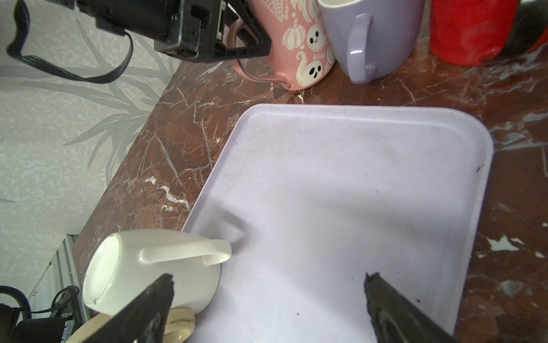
To approach the white mug at (142, 273) from the side facing the pink ghost-print mug at (308, 59), do I come in from the left or right, in the camera view?
Answer:
right
If the image were rotated a full 360 degrees, which side would the white mug at (142, 273) be on, right or left?
Answer:
left
From the wrist camera's view, on which side of the gripper, left or right, could another object sit without sharing the pink ghost-print mug at (308, 59)'s side?
Answer:
left
